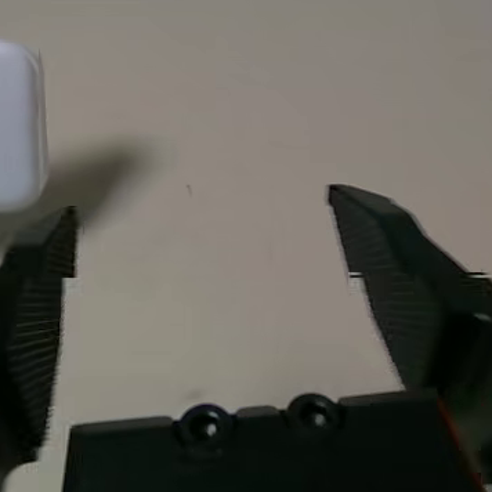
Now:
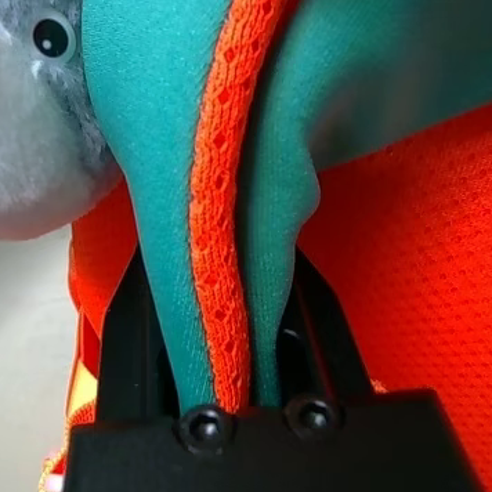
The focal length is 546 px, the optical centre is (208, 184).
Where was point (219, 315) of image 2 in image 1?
out of view
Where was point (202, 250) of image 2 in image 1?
out of view
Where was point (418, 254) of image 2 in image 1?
out of view
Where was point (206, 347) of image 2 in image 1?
out of view
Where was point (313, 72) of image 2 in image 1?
out of view
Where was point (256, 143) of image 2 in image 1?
out of view
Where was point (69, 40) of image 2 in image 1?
out of view
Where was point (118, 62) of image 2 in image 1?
out of view
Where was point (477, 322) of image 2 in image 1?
out of view
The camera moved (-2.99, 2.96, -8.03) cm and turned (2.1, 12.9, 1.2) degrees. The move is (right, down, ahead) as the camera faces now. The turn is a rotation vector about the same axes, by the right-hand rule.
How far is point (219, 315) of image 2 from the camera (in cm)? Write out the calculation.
Match in image 1: out of view, so can't triangulate
Estimated depth ≈ 8.0 cm
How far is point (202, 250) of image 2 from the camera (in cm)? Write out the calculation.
Match in image 1: out of view, so can't triangulate
Estimated depth ≈ 7.9 cm
